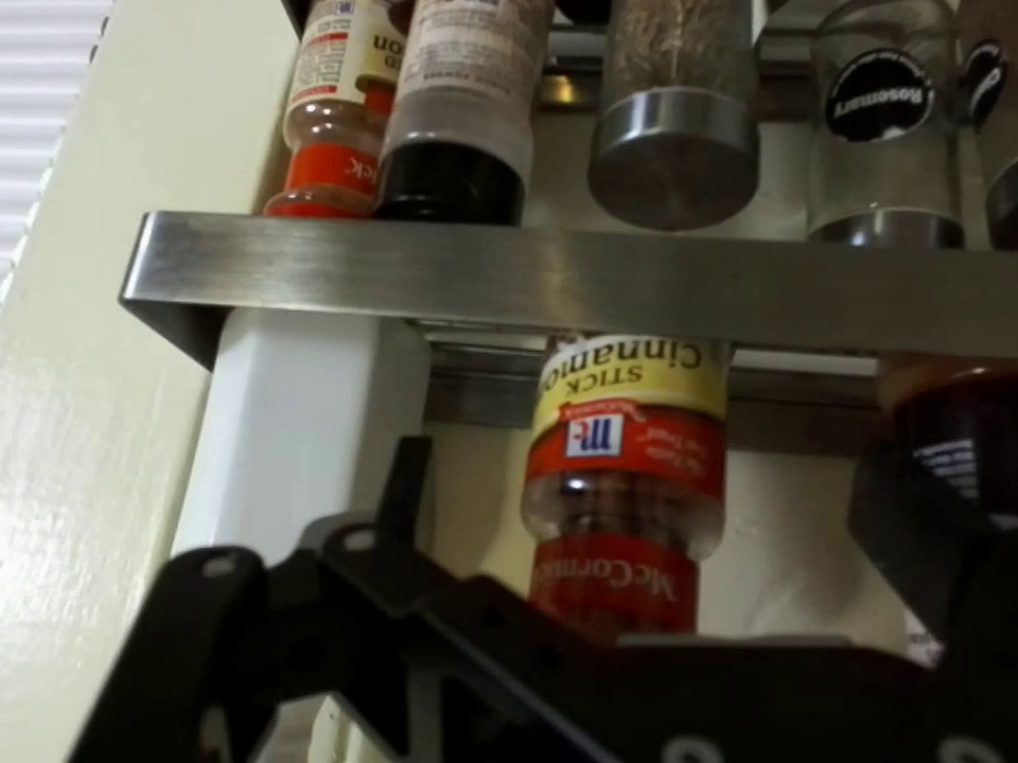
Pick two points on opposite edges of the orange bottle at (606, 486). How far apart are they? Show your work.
True size ≈ 4.3 cm
Edge pixels: (524, 485), (726, 488)
Size in the image = √((726 − 524)² + (488 − 485)²) = 202 px
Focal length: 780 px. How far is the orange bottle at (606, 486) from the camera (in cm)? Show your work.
Depth = focal length × true size / size in the image = 780 × 4.3 / 202 = 16.6 cm
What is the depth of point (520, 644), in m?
0.09
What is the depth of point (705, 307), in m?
0.17
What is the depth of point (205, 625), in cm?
9.5
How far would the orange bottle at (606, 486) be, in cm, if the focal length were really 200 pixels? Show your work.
Depth = focal length × true size / size in the image = 200 × 4.3 / 202 = 4.3 cm
